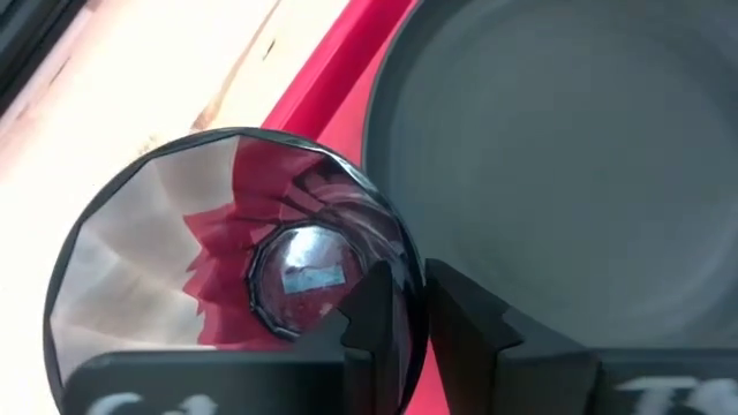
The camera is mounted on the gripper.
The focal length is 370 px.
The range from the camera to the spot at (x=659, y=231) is eight inches.
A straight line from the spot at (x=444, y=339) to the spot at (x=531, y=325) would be one inch long.
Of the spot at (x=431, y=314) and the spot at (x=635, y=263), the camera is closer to the spot at (x=431, y=314).
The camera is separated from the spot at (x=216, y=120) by nine inches.
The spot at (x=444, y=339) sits three inches from the camera.
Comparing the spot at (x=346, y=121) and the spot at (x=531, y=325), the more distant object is the spot at (x=346, y=121).
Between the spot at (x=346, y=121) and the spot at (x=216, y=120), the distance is three inches.
